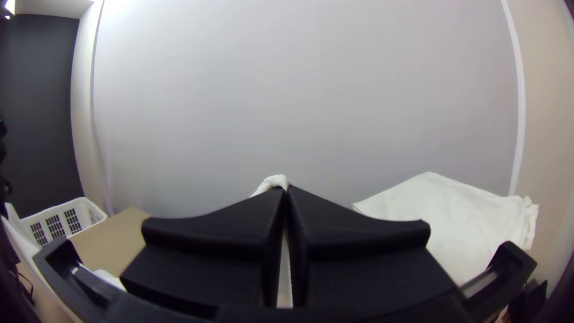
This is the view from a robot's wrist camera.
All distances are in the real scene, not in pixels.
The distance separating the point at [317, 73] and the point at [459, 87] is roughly 15 in.
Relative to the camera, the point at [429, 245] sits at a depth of 8 in.
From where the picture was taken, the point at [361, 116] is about 18 in away.
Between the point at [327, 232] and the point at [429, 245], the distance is 10 in.
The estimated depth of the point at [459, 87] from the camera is 15 in.
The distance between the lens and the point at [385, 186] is 18 in.
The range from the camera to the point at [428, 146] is 17 in.
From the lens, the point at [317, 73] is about 18 in away.
